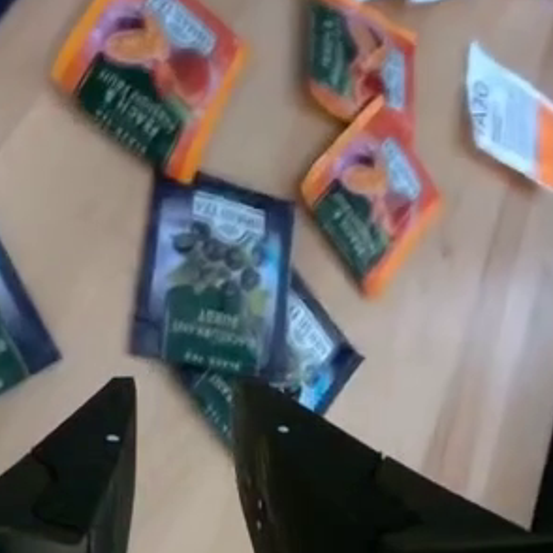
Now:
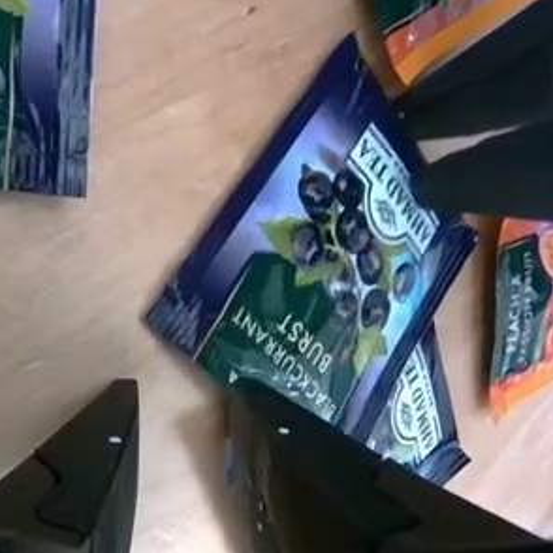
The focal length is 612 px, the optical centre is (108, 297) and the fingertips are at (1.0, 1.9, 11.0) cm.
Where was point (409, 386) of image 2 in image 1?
[294, 319]
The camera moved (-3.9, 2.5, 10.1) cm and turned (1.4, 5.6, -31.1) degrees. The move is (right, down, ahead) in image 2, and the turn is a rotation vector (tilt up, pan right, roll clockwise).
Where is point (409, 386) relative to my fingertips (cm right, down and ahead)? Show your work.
Same point in image 1: (294, 319)
Lens distortion: small
With the camera's turn undone = (294, 319) rotated by (-1.4, -5.6, 31.1) degrees = (193, 408)
Disparity in x = 193 - 409 = -216 px
Pixels from centre = 193 - 108 = 85 px
Depth = (focal length * move right - pixels from centre * move ahead) / disparity = (612 * (-3.9) - 85 * 10.1) / (-216) = (-2386.8 - 858.5) / (-216) = -3245.3 / (-216) = 15.0 cm
Right of the camera = (x - centre x) * depth / focal length = (409 - 108) * 15.0 / 612 = 7.4 cm
Down from the camera = (y - centre y) * depth / focal length = (386 - 297) * 15.0 / 612 = 2.2 cm
Offset = (right, down, depth) - fingertips = (7.4, 2.2, 15.0) - (1.0, 1.9, 11.0) = (6.4, 0.3, 4.0) cm
Would the fingertips close on that exact spot? no
